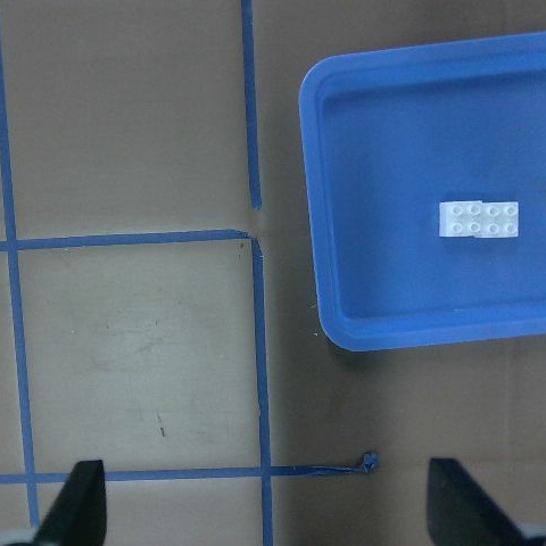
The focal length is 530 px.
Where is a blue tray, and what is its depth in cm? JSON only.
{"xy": [411, 130], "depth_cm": 49.9}
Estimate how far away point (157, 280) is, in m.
0.52
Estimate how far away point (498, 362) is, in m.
0.52
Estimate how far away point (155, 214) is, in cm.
51.7
